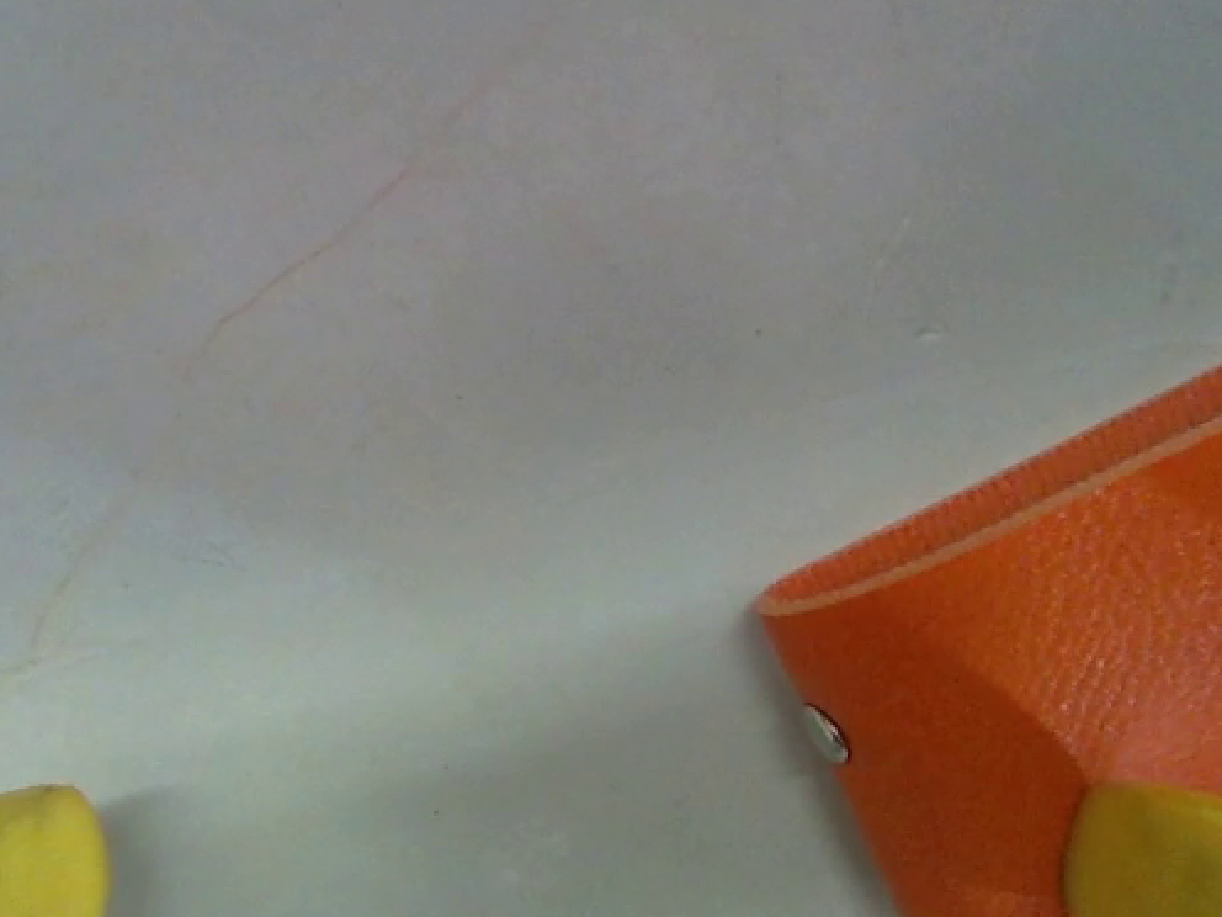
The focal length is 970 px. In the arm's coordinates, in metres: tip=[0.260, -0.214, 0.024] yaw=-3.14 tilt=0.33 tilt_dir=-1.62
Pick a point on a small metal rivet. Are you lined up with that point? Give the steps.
Small metal rivet: pixel (826, 735)
Where the gripper would land: (582, 794)
Gap right in the picture ≈ 0.024 m
Gap up in the picture ≈ 0.009 m
Picture right, in the arm's axes = (cos(yaw), sin(yaw)) = (cos(-3.14), sin(-3.14)) = (-1.000, -0.002)
Picture up, in the arm's axes = (-sin(yaw), cos(yaw)) = (0.002, -1.000)
Move = gap right · picture right + gap up · picture up = 0.024 · (-1.000, -0.002) + 0.009 · (0.002, -1.000) = (-0.024, -0.009) m
New position = tip + move = (0.260, -0.214) + (-0.024, -0.009) = (0.236, -0.223) m
Length of the move = √((-0.024)² + (-0.009)²) = 0.026 m
Lined up (within 0.02 m)? 0.026 ≥ 0.02, so no
